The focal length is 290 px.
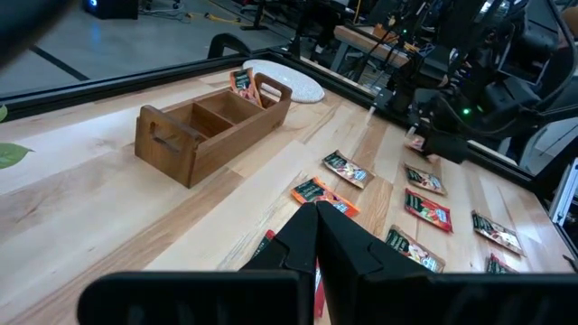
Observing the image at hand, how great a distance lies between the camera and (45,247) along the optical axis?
216mm

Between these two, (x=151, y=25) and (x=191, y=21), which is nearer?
(x=151, y=25)

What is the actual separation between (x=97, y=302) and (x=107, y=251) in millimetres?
235

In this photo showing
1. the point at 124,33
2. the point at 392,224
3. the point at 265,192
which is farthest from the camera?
the point at 124,33

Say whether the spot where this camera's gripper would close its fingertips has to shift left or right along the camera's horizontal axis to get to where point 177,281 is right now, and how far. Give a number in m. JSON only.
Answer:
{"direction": "left", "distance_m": 0.024}

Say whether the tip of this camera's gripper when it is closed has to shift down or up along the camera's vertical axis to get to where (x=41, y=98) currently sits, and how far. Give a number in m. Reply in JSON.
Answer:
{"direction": "up", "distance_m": 0.094}

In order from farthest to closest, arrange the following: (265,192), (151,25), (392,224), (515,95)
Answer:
(151,25)
(515,95)
(392,224)
(265,192)

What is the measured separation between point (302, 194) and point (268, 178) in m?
0.047

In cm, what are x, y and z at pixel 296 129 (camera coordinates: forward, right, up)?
(51.3, 1.0, 6.3)

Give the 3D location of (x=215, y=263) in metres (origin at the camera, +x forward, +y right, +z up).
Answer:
(0.254, -0.066, -0.085)

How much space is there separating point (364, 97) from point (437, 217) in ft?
1.329

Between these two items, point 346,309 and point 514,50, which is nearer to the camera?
point 346,309

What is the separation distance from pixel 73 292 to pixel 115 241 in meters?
0.046

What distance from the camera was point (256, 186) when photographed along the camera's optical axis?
356 millimetres

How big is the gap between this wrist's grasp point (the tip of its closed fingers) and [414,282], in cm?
7.1

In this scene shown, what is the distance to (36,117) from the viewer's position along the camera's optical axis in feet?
1.046

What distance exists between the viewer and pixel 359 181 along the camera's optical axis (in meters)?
0.442

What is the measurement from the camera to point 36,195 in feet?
0.812

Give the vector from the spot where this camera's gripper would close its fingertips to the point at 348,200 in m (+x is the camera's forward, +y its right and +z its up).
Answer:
(0.286, 0.067, -0.029)

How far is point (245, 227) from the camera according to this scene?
11.71 inches

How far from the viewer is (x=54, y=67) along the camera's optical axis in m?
1.921

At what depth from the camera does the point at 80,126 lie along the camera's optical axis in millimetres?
333

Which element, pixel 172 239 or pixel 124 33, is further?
pixel 124 33

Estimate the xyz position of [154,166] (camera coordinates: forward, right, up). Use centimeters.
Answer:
(32.1, -14.9, -0.1)

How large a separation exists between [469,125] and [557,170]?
33.8 cm

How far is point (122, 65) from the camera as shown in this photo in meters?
2.250

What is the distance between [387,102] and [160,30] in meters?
3.209
